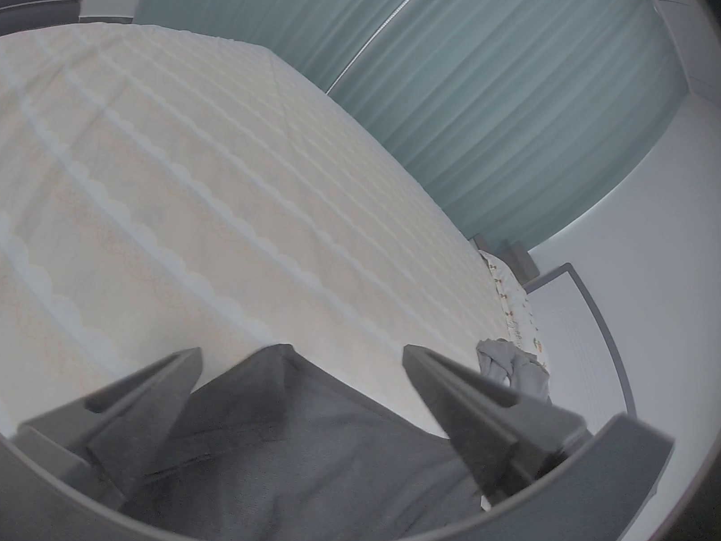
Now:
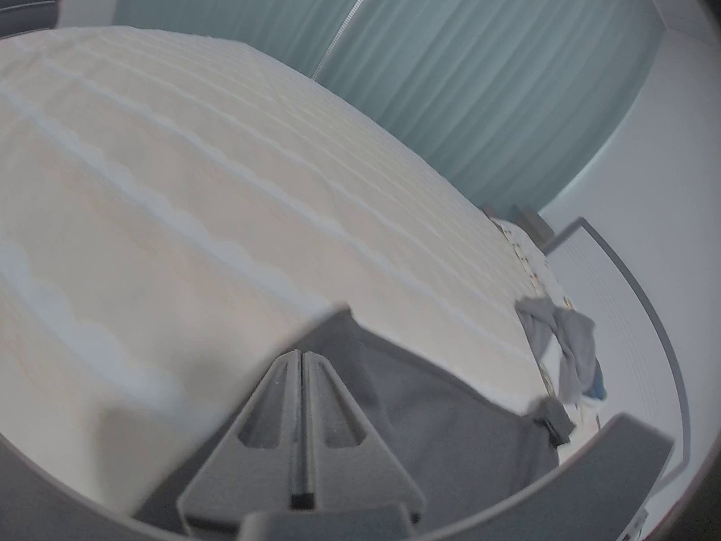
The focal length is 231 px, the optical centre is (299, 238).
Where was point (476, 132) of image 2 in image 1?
[479, 166]
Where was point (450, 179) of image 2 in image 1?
[447, 208]
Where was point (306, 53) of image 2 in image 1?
[324, 67]
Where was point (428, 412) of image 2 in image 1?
[356, 436]
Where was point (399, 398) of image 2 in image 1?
[335, 423]
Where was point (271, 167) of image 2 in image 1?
[269, 222]
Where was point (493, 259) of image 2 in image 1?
[467, 300]
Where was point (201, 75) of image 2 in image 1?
[218, 104]
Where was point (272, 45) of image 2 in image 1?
[292, 52]
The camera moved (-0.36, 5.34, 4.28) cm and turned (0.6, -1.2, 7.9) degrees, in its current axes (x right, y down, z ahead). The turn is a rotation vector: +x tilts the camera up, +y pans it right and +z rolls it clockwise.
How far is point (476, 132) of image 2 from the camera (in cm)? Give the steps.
Same point in image 1: (479, 166)
Lens distortion: too large to triangulate
Depth by eye ~ 101.0 cm
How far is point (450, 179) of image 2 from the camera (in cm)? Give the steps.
Same point in image 1: (447, 208)
Lens distortion: too large to triangulate
Depth by eye ~ 120.7 cm
